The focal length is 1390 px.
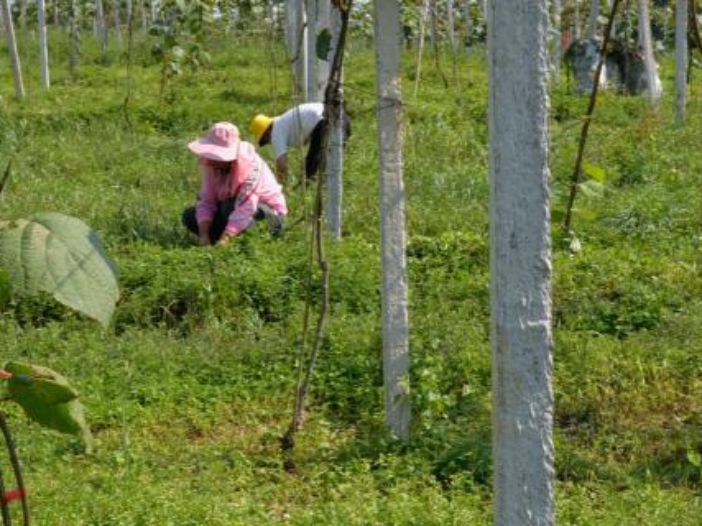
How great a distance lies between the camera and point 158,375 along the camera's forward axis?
20.0 ft

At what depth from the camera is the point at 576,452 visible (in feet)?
16.9

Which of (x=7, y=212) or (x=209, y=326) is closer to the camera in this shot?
(x=209, y=326)

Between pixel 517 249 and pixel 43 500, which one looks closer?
pixel 517 249

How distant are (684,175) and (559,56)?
28.4ft

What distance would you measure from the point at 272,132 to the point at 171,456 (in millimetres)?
4797

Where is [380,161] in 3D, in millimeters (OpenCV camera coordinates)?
(102, -348, 4805)

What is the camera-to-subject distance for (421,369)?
221 inches

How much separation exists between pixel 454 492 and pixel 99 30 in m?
19.2

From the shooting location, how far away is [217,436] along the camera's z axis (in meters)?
5.48

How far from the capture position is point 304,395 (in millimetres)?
5306

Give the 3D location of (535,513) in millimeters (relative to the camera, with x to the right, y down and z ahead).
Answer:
(318, 434, 2419)

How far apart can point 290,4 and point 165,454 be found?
11.8 meters

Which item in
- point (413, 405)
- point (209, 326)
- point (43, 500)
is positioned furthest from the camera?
point (209, 326)

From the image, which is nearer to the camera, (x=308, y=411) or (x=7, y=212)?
(x=308, y=411)

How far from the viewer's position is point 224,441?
17.7ft

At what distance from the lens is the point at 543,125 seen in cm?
224

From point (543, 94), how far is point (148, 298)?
17.0ft

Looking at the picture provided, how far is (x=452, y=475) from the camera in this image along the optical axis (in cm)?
472

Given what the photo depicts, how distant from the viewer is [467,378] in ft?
19.3

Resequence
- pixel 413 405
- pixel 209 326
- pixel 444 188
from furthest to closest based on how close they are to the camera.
1. pixel 444 188
2. pixel 209 326
3. pixel 413 405

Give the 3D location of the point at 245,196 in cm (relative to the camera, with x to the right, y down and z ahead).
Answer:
(-64, -40, 841)

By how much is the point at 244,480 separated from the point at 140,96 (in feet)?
35.9
